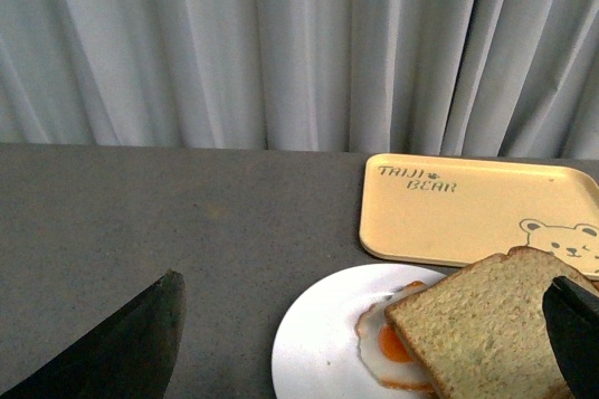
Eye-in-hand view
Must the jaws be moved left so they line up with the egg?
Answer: No
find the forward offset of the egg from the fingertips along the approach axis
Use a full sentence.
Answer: Moving straight along its axis, the tool tip reaches the level of the egg after 162 millimeters.
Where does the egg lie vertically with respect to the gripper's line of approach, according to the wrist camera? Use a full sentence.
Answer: In the gripper's frame, the egg sits relative to its pointing line, up or down, at 216 millimeters down.
